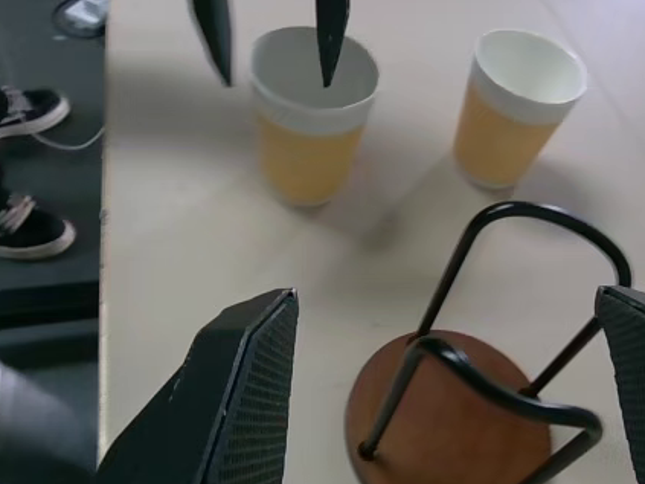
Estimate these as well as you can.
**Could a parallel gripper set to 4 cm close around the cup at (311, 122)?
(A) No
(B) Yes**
A

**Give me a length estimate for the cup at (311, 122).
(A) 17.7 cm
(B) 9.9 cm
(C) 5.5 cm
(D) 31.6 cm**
B

